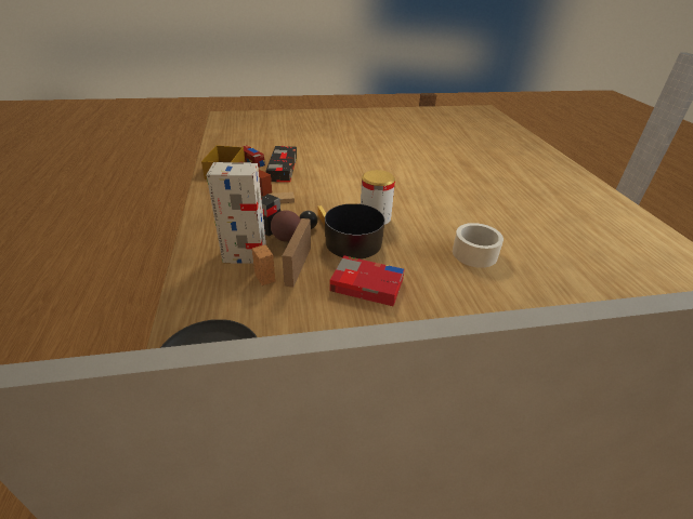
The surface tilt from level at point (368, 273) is 0 degrees.
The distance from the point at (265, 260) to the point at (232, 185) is 143 mm.
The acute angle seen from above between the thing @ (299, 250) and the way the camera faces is 9 degrees.
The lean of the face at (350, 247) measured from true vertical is 2 degrees.
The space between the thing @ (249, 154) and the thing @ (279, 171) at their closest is 21 mm.
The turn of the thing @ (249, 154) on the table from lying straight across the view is 46 degrees.
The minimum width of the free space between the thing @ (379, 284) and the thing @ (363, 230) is 26 mm.
